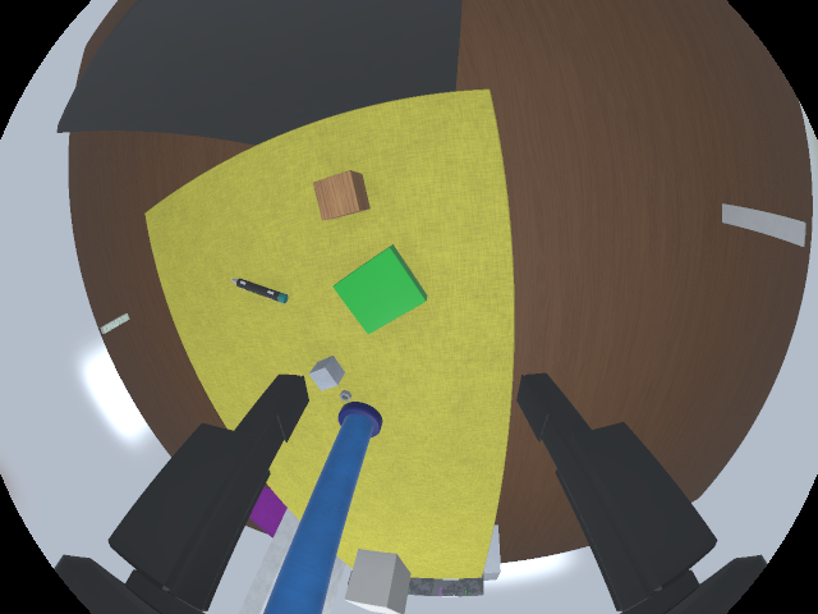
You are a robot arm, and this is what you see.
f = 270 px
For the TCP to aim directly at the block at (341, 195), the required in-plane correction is 8.9 centimetres left and 10.9 centimetres up.
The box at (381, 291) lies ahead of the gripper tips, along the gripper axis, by 28.3 centimetres.
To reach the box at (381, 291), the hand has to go left.
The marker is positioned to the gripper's left.
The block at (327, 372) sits 36.6 centimetres from the gripper's fingertips.
